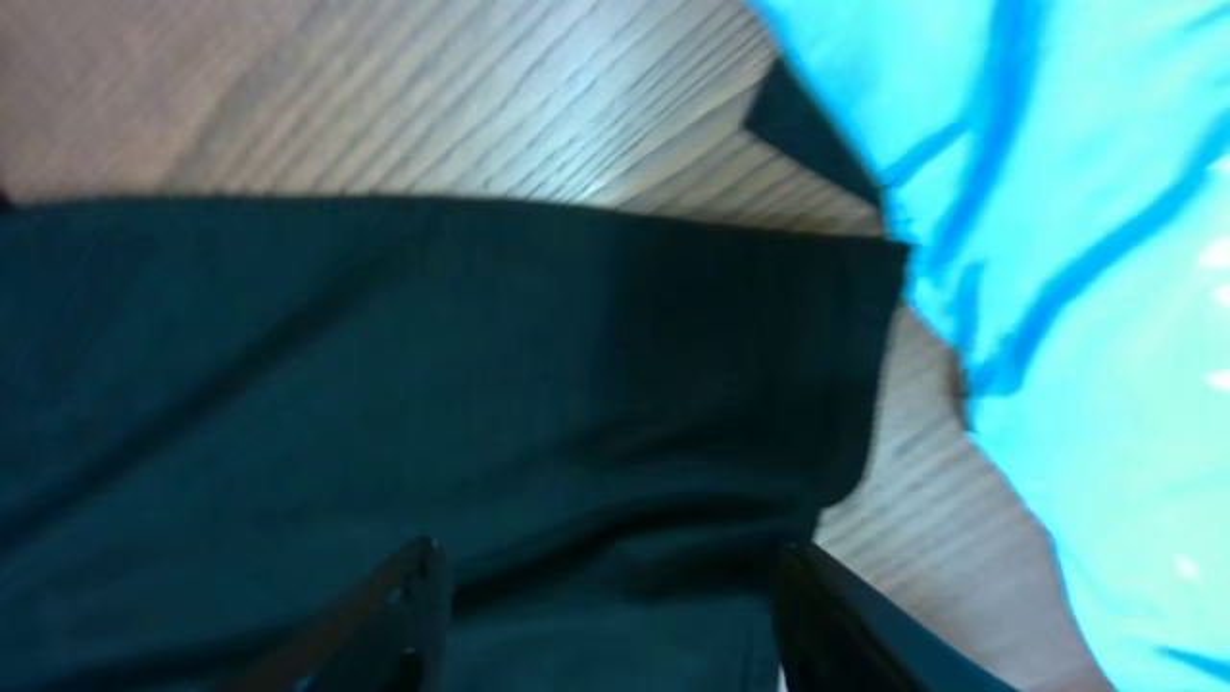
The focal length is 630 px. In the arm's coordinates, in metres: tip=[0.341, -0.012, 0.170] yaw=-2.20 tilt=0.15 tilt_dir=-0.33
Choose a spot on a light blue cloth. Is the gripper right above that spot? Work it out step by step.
Light blue cloth: at (1031, 114)
Going straight down, the gripper lands at: (630, 309)
Offset right in the picture ≈ 0.142 m
Offset up in the picture ≈ 0.077 m
Picture right, in the arm's axes = (cos(yaw), sin(yaw)) = (cos(-2.20), sin(-2.20)) = (-0.589, -0.808)
Picture up, in the arm's axes = (-sin(yaw), cos(yaw)) = (0.808, -0.589)
Move = offset right · picture right + offset up · picture up = 0.142 · (-0.589, -0.808) + 0.077 · (0.808, -0.589) = (-0.021, -0.160) m
Target = tip + move = (0.341, -0.012) + (-0.021, -0.160) = (0.320, -0.172) m
Length of the move = √((-0.021)² + (-0.160)²) = 0.161 m
Lined up (within 0.02 m)? 0.161 ≥ 0.02, so no
